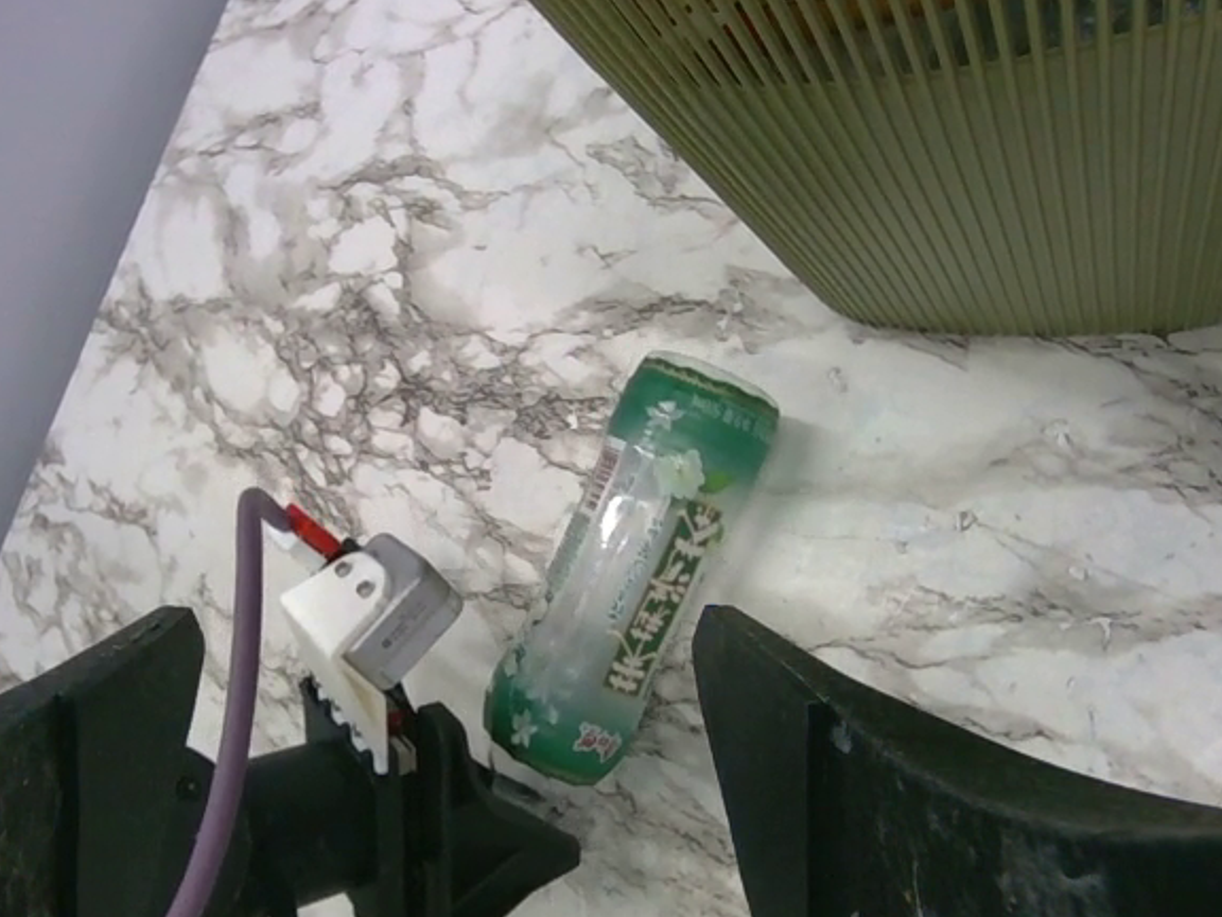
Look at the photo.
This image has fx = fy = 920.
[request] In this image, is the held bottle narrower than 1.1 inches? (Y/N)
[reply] N.
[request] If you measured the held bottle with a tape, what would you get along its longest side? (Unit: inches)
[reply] Roughly 6.7 inches.
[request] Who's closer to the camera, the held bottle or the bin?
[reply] The bin.
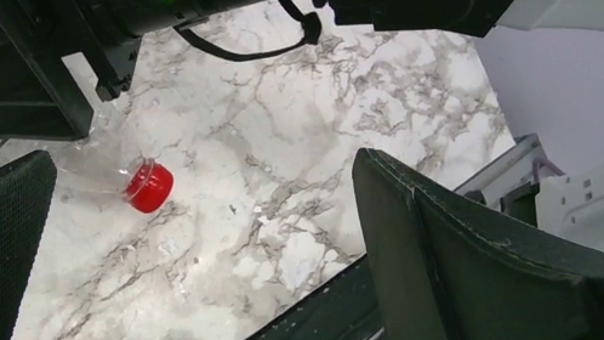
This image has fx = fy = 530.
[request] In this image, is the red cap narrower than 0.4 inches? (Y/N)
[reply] N.
